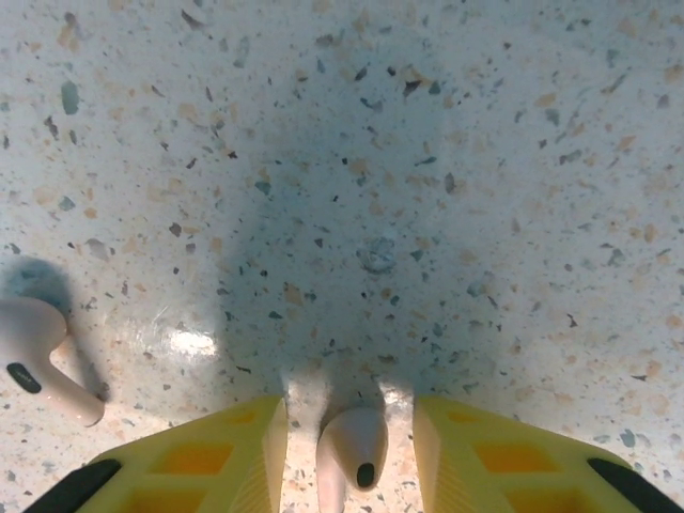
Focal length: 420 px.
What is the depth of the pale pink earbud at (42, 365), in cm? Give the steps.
Physical size ≈ 2.6 cm
Edge pixels: (12, 298), (65, 414)
Size in pixels = √((65 − 12)² + (414 − 298)²) = 128 px
Depth = focal length × physical size / size in pixels = 420 × 2.6 / 128 = 8.5 cm
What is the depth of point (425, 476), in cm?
8.2
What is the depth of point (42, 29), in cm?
7.2
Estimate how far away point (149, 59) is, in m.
0.07
